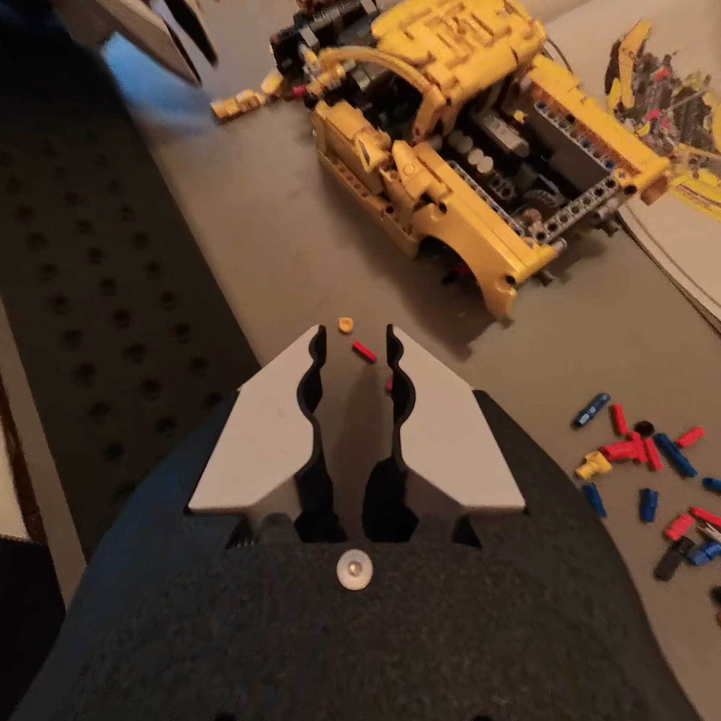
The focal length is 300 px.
Input: Estimate how far from the lens pixel x=688, y=586 is. (Unit: cm) Tell me briefly.
Output: 14.8 cm, roughly.
Input: How much larger is the depth of pixel x=586, y=449 than that of pixel x=263, y=664, in cm? Answer in a sentence.
Output: That's about 12.4 cm.
Input: Tell me if pixel x=593, y=303 is farther away than pixel x=300, y=448. Return a boolean.
Output: True
Input: What's the range from the camera to pixel x=344, y=367, in cm? Answer in a sentence.
Output: It's 17.6 cm away.
